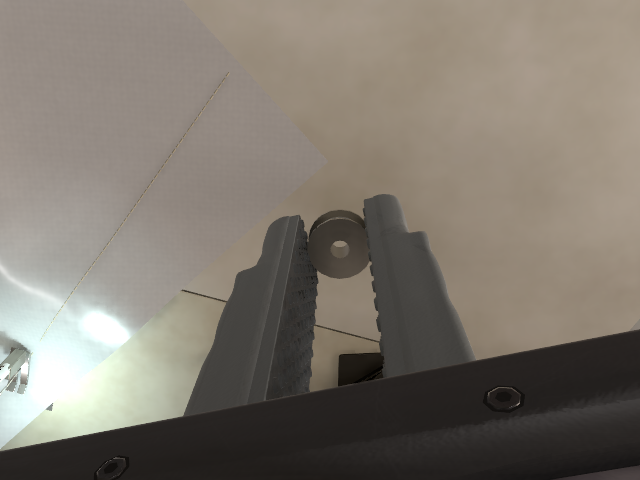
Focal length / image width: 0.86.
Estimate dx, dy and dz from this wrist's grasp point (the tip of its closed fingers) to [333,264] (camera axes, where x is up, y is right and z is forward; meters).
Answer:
(-0.008, -0.002, -0.006)

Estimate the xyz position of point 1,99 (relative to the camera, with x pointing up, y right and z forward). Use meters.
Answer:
(0.081, -0.184, 0.319)

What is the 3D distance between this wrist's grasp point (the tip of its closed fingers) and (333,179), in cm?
15.4

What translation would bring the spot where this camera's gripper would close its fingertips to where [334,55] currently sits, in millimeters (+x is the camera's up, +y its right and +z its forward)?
(102, 1, 122)

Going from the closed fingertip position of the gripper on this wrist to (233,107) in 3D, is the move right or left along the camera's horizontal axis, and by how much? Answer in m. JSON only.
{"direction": "left", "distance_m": 0.057}

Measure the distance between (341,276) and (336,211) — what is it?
0.021 metres

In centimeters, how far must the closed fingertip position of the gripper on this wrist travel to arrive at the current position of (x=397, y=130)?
15.6

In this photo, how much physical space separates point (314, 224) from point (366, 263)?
0.022 m

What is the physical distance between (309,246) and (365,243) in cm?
1.8

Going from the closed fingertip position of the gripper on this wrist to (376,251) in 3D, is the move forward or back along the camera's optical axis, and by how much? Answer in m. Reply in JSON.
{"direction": "back", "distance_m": 0.046}

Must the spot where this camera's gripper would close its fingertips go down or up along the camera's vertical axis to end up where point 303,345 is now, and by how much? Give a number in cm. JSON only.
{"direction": "down", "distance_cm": 2.7}

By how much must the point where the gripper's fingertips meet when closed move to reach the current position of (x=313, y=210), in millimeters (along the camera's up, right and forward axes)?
(18, -11, 157)

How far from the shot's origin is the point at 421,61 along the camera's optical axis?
0.308 meters

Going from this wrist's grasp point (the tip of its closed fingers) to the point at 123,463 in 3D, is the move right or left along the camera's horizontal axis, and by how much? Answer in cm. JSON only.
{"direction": "left", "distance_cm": 3.2}

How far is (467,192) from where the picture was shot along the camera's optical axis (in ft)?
1.103

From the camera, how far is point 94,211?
34.5cm

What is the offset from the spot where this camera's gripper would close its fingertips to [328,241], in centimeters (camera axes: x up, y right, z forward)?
(-0.1, -0.4, -0.9)

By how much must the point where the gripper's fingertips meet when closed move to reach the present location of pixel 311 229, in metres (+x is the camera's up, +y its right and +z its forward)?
(0.003, -0.009, -0.001)

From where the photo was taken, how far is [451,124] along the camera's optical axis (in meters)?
0.321

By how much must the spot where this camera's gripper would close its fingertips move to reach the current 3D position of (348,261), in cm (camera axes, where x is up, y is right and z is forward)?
(-0.7, 0.3, -0.6)
